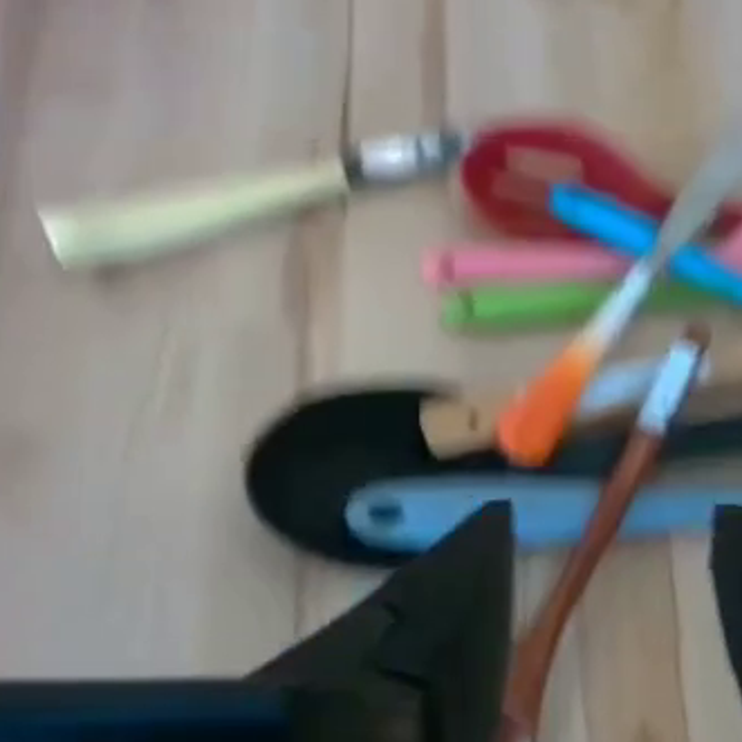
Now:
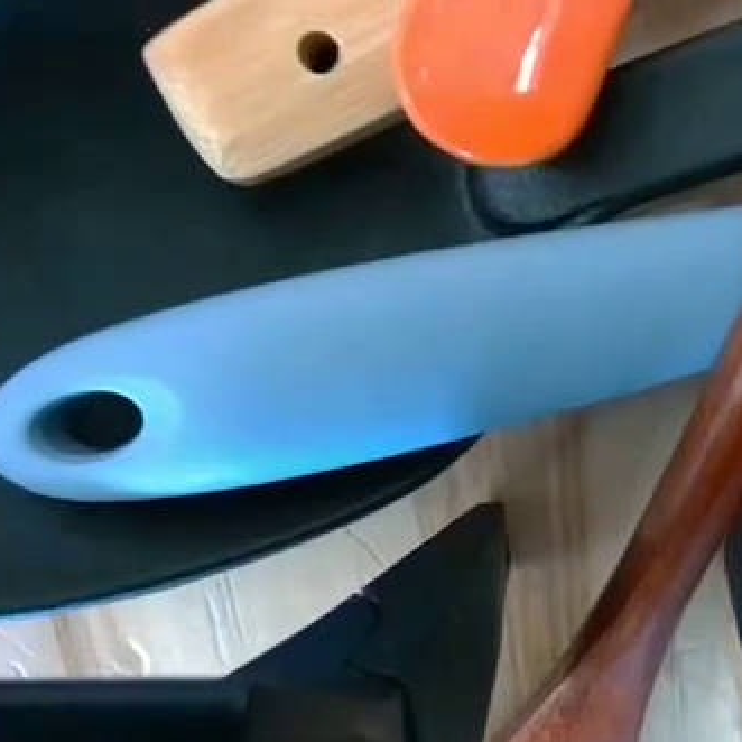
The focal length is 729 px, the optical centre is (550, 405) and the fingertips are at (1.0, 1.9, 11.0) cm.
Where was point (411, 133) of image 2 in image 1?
[487, 453]
